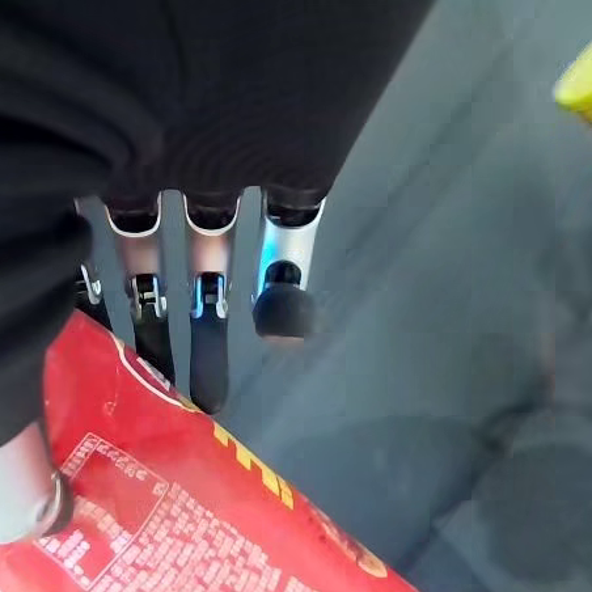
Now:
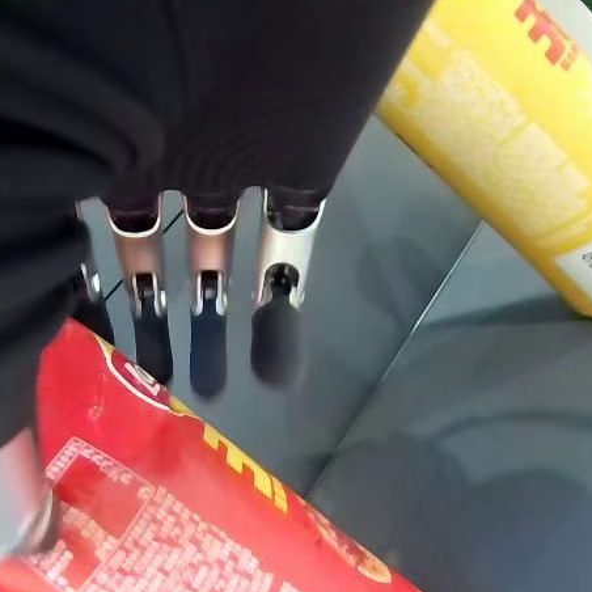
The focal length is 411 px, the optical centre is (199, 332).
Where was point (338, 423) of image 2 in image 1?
[536, 424]
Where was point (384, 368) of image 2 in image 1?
[588, 374]
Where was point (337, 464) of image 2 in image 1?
[532, 461]
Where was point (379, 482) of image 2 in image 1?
[587, 488]
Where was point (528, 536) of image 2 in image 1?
out of view
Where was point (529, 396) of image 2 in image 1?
out of view
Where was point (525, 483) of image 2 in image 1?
out of view
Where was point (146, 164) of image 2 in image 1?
on the gripper
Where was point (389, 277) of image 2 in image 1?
out of view
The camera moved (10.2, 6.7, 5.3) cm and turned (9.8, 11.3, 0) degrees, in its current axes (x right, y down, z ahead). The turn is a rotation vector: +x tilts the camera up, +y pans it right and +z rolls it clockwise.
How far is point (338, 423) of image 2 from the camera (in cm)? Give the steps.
Match in image 1: (536, 424)
Lens distortion: small
With the camera's turn undone = (536, 424) rotated by (-9.8, -11.3, 0) degrees = (430, 484)
Disparity in x = 430 - 338 = 92 px
Pixels from centre = 430 - 199 = 231 px
Depth = (focal length × move right - pixels from centre × move ahead) / disparity = (411 × 10.2 - 231 × 5.3) / 92 = (4192.2 - 1224.3) / 92 = 2967.9 / 92 = 32.3 cm
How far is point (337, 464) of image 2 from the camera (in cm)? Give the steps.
Match in image 1: (532, 461)
Lens distortion: small
With the camera's turn undone = (532, 461) rotated by (-9.8, -11.3, 0) degrees = (431, 521)
Disparity in x = 431 - 337 = 94 px
Pixels from centre = 431 - 199 = 232 px
Depth = (focal length × move right - pixels from centre × move ahead) / disparity = (411 × 10.2 - 232 × 5.3) / 94 = (4192.2 - 1229.6) / 94 = 2962.6 / 94 = 31.5 cm
